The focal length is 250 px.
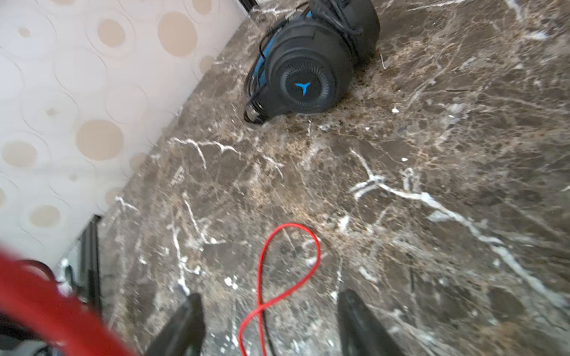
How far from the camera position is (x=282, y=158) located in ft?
1.067

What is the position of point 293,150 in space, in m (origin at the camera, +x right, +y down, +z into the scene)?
(0.011, -0.034, 0.320)

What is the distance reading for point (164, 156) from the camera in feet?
1.847

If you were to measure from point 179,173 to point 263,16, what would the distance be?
1.366 feet

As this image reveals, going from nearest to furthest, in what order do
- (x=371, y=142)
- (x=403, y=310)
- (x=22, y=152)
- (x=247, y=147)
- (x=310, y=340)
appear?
(x=403, y=310)
(x=310, y=340)
(x=371, y=142)
(x=247, y=147)
(x=22, y=152)

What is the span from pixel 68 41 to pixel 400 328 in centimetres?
77.0

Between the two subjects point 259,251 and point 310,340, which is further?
point 259,251

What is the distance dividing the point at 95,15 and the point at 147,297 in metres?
0.593

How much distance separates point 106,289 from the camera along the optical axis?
17.50 inches

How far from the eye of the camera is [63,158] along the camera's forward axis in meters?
0.588

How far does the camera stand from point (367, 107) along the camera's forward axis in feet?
0.921

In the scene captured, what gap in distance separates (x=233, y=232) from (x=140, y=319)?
186mm

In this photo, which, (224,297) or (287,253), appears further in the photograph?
(224,297)

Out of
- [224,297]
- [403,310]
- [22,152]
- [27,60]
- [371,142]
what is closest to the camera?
[403,310]

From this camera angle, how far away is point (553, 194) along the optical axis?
16.5cm

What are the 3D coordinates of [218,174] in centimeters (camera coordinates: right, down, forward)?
(-10.9, -0.7, 39.8)

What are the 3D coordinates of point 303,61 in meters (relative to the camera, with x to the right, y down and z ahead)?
(0.019, -0.114, 0.254)

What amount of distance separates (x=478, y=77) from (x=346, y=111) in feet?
0.401

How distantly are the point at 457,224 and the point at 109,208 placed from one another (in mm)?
726

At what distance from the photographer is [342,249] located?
0.743 ft

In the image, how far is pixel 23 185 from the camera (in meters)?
0.559

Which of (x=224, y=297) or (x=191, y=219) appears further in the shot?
(x=191, y=219)

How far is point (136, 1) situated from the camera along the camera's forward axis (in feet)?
1.865
